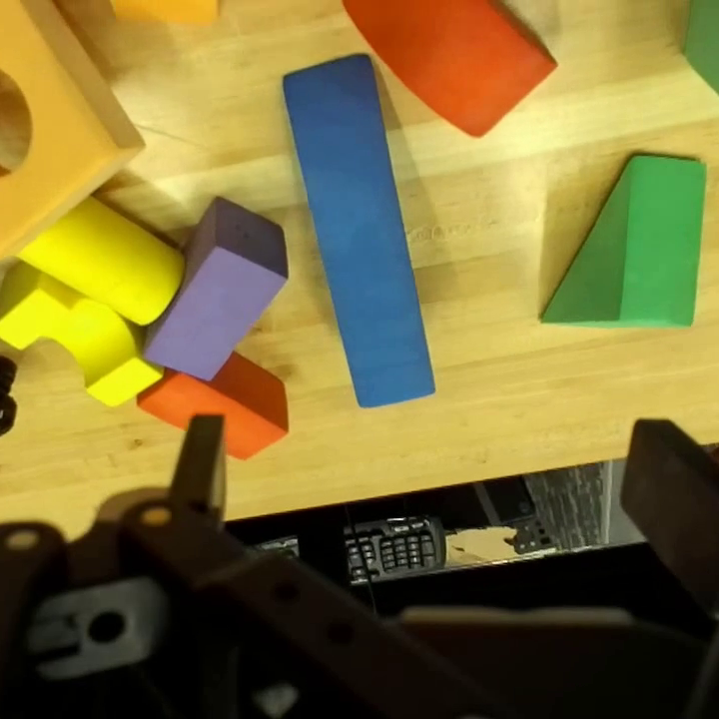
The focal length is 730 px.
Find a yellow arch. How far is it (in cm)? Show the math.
Position in the image: (92, 340)
Endpoints: (2, 289), (152, 385)
Span in the image = √((152 − 2)² + (385 − 289)²) = 178 px
Actual span ≈ 8.1 cm
Distance = focal length × actual span / span in the image = 730 × 8.1 / 178 = 33.2 cm
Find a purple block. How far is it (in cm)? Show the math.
Position in the image: (223, 289)
Endpoints: (182, 371), (260, 216)
Span in the image = √((260 − 182)² + (371 − 216)²) = 174 px
Actual span ≈ 8.3 cm
Distance = focal length × actual span / span in the image = 730 × 8.3 / 174 = 34.8 cm
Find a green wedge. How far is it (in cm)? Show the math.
Position in the image: (651, 251)
Endpoints: (617, 326), (631, 156)
Span in the image = √((631 − 617)² + (326 − 156)²) = 171 px
Actual span ≈ 7.5 cm
Distance = focal length × actual span / span in the image = 730 × 7.5 / 171 = 32.0 cm
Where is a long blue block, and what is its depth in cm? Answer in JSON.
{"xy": [362, 241], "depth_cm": 30.8}
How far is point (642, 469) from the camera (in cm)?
15.3
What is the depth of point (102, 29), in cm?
27.2
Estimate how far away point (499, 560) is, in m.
1.652
